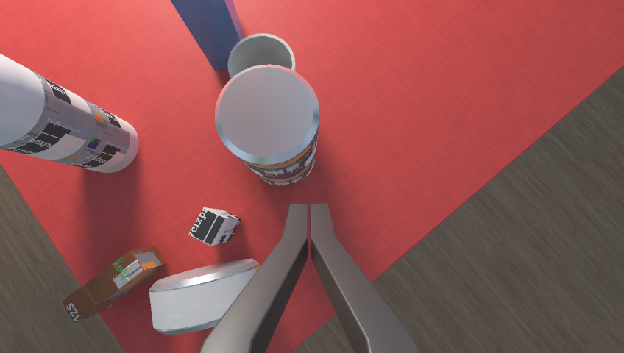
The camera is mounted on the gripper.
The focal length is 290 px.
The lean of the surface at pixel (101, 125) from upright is 0°.
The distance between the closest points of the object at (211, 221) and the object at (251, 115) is 4.4 cm.
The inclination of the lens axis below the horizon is 81°.
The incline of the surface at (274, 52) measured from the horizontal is 84°.
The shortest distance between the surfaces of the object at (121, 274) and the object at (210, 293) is 1.6 cm.
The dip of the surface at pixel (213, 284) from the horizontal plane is 25°.
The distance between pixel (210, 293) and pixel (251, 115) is 12.4 cm.
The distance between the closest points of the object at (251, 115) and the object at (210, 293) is 6.9 cm.
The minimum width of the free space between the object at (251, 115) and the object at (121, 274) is 12.1 cm.
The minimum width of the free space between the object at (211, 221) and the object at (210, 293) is 1.9 cm.
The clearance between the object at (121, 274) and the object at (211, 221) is 5.1 cm.
